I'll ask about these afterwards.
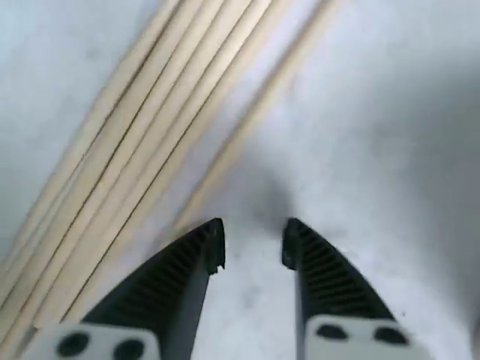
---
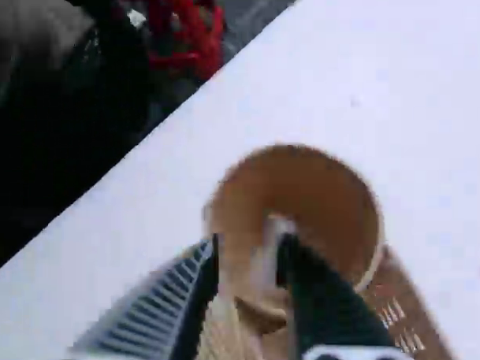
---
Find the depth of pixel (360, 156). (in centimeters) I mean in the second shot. The camera is 32.1 centimeters from pixel (360, 156).
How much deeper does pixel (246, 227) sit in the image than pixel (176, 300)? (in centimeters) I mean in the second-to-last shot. It's 4.8 centimeters farther away.
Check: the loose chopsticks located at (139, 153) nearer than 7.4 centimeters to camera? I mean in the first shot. nope
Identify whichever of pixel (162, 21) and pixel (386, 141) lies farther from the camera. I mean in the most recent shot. pixel (162, 21)
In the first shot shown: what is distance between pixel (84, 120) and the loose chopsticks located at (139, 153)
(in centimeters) Roughly 2.5 centimeters in a straight line.
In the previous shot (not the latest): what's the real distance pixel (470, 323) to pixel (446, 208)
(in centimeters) My estimate is 5.1 centimeters.
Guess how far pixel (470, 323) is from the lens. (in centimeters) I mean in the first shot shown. 13.9 centimeters.
